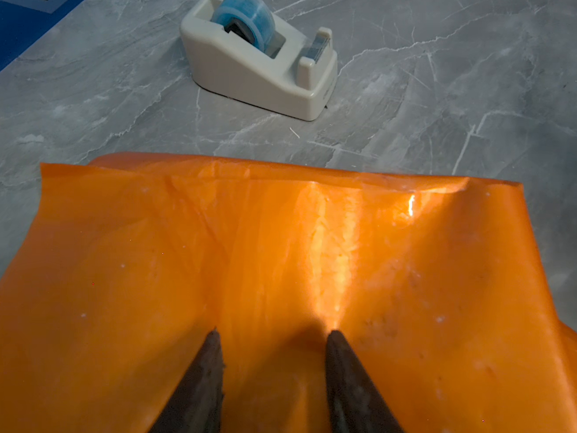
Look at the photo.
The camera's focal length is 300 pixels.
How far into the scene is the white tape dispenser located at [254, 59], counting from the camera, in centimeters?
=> Its depth is about 21 cm.
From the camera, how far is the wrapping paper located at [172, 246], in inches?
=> 4 in from the camera.
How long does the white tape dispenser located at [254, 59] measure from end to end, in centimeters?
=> Somewhere around 12 cm.
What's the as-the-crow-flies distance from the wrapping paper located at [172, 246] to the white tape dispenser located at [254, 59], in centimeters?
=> ~14 cm
